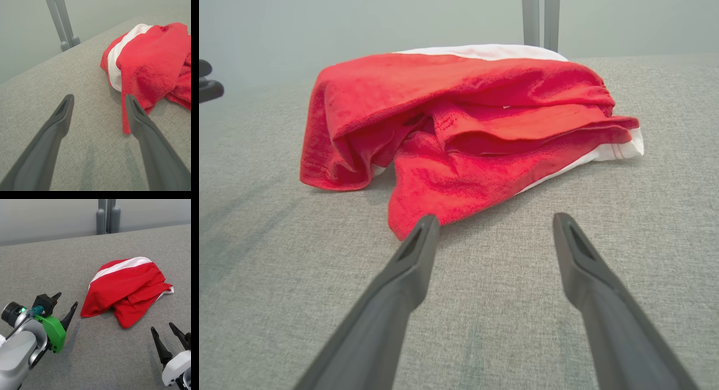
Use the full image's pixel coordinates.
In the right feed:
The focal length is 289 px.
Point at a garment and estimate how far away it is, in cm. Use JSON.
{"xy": [461, 118], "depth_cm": 17.9}
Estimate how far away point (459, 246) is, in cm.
19.1
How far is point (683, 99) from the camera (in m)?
0.271
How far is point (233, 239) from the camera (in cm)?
22.5
